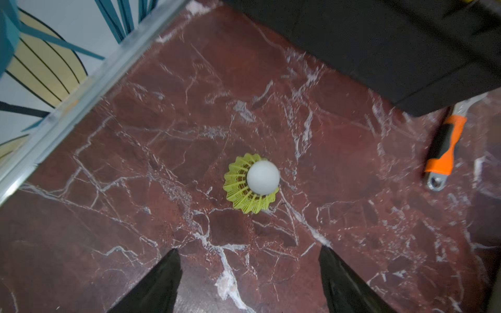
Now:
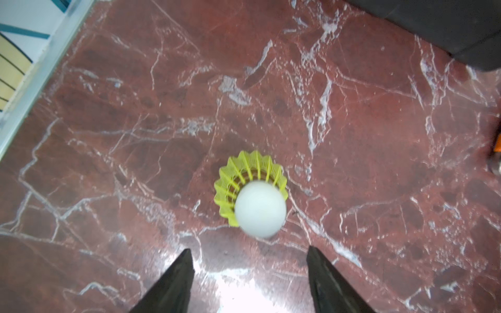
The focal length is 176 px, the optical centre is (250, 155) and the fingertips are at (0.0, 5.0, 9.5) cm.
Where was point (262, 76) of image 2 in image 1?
[264, 103]
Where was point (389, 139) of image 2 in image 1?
[352, 156]
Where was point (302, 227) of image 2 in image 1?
[288, 215]
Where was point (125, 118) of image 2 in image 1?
[162, 121]
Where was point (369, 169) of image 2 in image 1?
[338, 176]
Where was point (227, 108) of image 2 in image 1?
[238, 122]
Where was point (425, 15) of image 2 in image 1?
[372, 77]
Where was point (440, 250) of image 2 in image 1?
[391, 243]
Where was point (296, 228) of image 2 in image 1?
[283, 215]
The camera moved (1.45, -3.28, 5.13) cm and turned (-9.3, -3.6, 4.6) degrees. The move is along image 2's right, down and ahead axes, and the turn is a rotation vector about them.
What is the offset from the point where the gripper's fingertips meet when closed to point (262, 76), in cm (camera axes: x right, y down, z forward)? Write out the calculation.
Same point in image 1: (264, 103)
Lens distortion: small
With the camera's turn undone = (264, 103) rotated by (9.3, 3.6, -4.6) degrees = (271, 68)
Disparity in x = 271 - 262 = 9 px, too small to triangulate
Estimated depth ~ 16.1 cm
Right of the camera ~ 1.1 cm
Down from the camera ~ -6.8 cm
From the fingertips = (right, down, depth) - fingertips = (1.1, -6.8, 16.1) - (0.0, 5.0, 9.5) = (1.1, -11.8, 6.6) cm
Would the fingertips close on that exact spot? no
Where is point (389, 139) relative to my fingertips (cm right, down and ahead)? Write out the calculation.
Same point in image 1: (352, 156)
Lens distortion: small
With the camera's turn undone = (352, 156) rotated by (9.3, 3.6, -4.6) degrees = (368, 117)
Disparity in y = 117 - 139 = -22 px
Pixels from centre = 117 - 155 = -38 px
Depth = (focal length * move down - pixels from centre * move ahead) / disparity = (176 * (-3.28) - (-38) * 5.13) / (-22) = (-577.28 - (-194.94)) / (-22) = -382.34 / (-22) = 17.4 cm
Right of the camera = (x - centre x) * depth / focal length = (389 - 250) * 17.4 / 176 = 13.7 cm
Down from the camera = (y - centre y) * depth / focal length = (139 - 155) * 17.4 / 176 = -1.6 cm
From the fingertips = (right, down, depth) - fingertips = (13.7, -1.6, 17.4) - (0.0, 5.0, 9.5) = (13.7, -6.6, 7.9) cm
Would the fingertips close on that exact spot? no
